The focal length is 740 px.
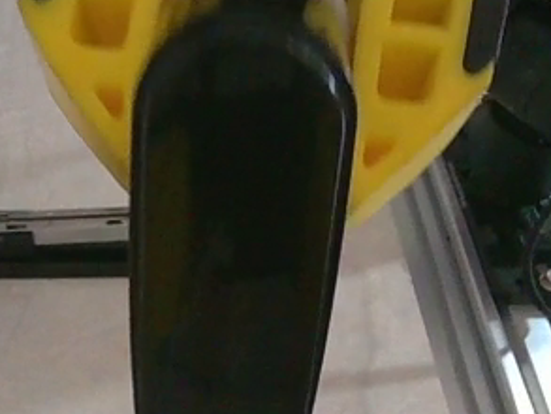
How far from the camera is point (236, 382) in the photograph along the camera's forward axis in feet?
0.335

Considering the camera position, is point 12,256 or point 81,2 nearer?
point 81,2

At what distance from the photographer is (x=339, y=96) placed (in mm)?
84

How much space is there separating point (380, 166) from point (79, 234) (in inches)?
12.81

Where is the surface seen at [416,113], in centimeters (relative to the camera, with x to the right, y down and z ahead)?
(2.5, -1.6, 13.2)

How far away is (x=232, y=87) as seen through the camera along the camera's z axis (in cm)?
8.3

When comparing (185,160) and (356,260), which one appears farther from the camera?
(356,260)

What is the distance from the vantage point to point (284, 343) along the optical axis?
0.325ft

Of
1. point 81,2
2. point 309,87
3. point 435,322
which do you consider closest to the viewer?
point 309,87

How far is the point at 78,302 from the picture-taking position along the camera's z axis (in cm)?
42.1

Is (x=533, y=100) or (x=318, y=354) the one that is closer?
(x=318, y=354)

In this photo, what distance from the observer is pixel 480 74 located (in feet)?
0.435

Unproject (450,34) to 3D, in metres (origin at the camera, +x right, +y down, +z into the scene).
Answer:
(0.031, -0.030, 0.132)

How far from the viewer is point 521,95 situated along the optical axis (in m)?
0.429

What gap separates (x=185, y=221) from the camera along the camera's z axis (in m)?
0.090

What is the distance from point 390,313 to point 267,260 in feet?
1.186

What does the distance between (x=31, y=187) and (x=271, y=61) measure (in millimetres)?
427

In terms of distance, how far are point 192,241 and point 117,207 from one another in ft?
1.294

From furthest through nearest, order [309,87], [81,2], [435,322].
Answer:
[435,322], [81,2], [309,87]

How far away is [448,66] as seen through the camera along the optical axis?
0.132 m

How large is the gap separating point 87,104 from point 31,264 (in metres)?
0.318

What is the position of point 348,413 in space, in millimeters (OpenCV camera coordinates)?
(39, 110, 394)

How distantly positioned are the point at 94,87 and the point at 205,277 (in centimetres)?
5.1
